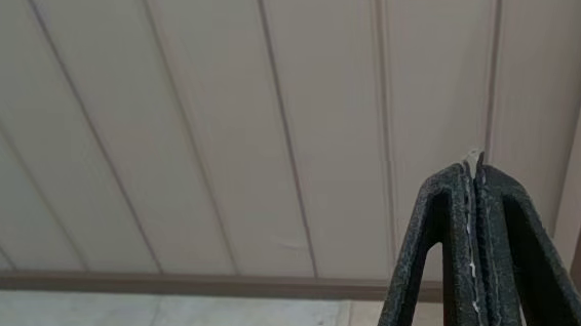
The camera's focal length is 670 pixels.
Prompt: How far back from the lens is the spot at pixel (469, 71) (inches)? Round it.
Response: 28 inches

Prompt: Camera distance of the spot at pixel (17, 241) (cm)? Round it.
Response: 105 centimeters

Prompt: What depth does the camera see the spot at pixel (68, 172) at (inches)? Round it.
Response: 36 inches

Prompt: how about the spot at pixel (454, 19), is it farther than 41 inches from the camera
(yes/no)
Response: no

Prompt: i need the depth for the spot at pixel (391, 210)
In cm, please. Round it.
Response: 88 centimeters

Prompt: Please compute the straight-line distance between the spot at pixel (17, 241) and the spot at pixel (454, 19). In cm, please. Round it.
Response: 72 centimeters

